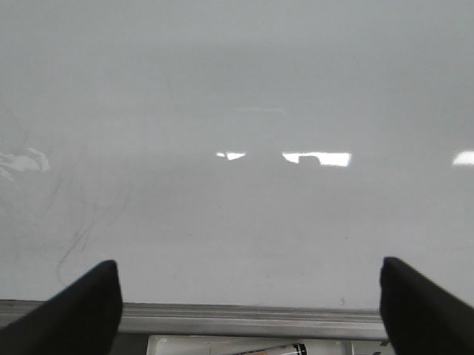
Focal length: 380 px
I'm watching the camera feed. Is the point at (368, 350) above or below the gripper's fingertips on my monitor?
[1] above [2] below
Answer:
2
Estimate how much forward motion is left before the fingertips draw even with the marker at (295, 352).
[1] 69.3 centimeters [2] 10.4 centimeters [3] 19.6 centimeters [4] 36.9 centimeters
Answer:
3
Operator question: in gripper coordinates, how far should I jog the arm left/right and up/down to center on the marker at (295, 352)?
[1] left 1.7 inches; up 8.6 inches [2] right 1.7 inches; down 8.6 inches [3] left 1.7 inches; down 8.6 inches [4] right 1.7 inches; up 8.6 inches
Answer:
2
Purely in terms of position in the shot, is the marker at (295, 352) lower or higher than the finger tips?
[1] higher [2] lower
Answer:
2
